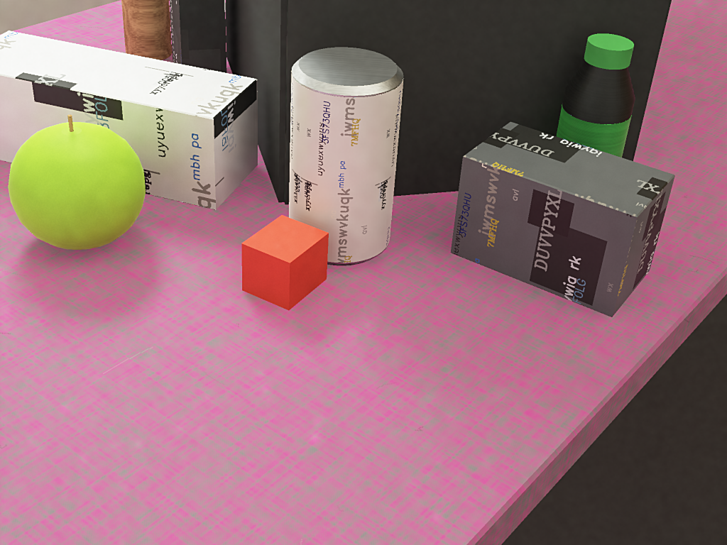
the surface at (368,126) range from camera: 56.6cm
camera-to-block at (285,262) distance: 56.2cm
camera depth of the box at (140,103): 64.2cm
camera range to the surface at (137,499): 45.3cm
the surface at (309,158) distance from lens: 58.2cm
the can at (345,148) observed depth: 57.1cm
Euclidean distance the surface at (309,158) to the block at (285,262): 6.6cm
